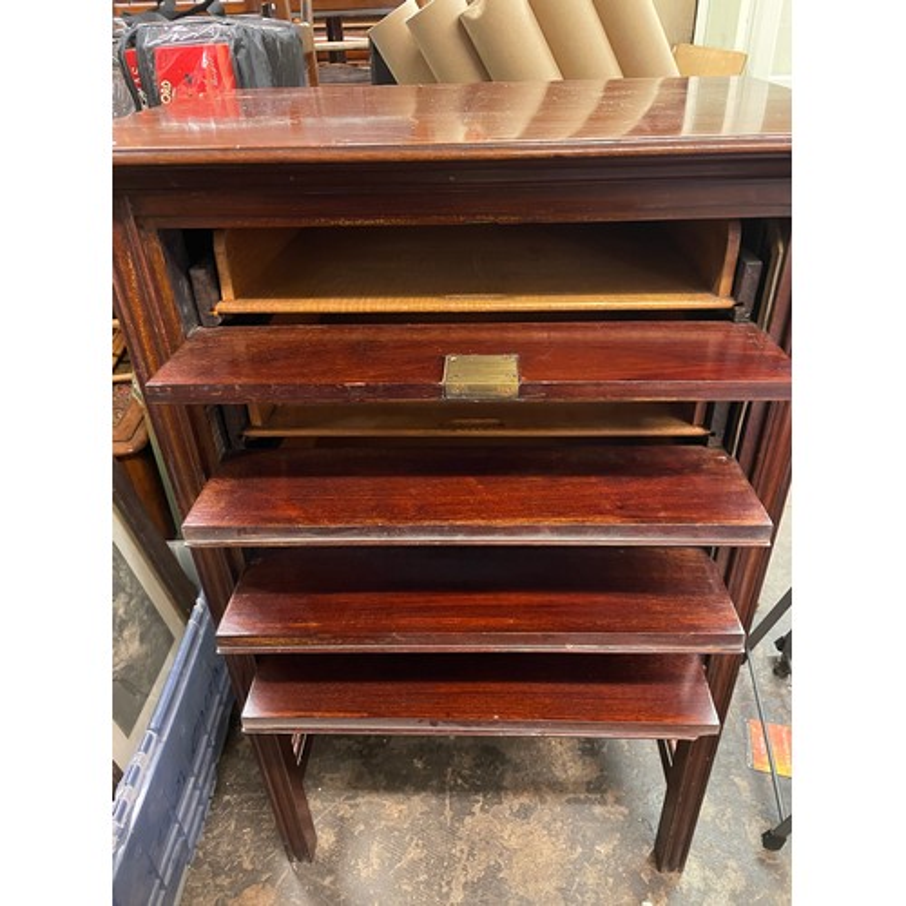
How far is the pull-out wooden shelf near (433, 343) from where the picture was taken? Roughly is fine. Tell me briefly.
=> 1065 millimeters.
What would a ruler say the brass label plate is, lengthwise? Roughly is fine. Tell me briefly.
=> Best guess, 76 millimeters.
I'd like to know the distance between the pull-out wooden shelf near (433, 343) and the brass label plate near (481, 375). Roughly is fine. Tell me briefly.
=> Close to 106 millimeters.
